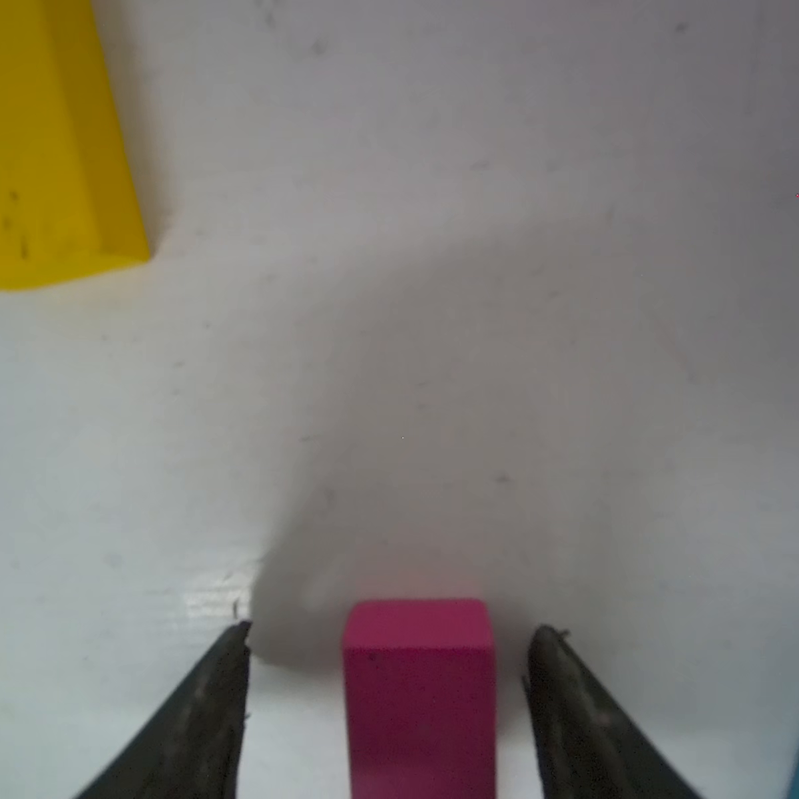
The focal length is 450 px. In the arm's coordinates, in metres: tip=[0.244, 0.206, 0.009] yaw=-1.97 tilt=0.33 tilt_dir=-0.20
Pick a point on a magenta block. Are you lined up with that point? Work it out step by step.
Magenta block: at (418, 690)
Going straight down, the gripper lands at: (400, 656)
Error right in the picture ≈ 0.003 m
Error up in the picture ≈ 0.002 m
Picture right, in the arm's axes = (cos(yaw), sin(yaw)) = (cos(-1.97), sin(-1.97)) = (-0.389, -0.921)
Picture up, in the arm's axes = (-sin(yaw), cos(yaw)) = (0.921, -0.389)
Move = error right · picture right + error up · picture up = 0.003 · (-0.389, -0.921) + 0.002 · (0.921, -0.389) = (0.001, -0.004) m
Goal = tip + move = (0.244, 0.206) + (0.001, -0.004) = (0.245, 0.202) m
Length of the move = √(0.001² + (-0.004)²) = 0.004 m
Lined up (within 0.02 m)? 0.004 < 0.02, so yes
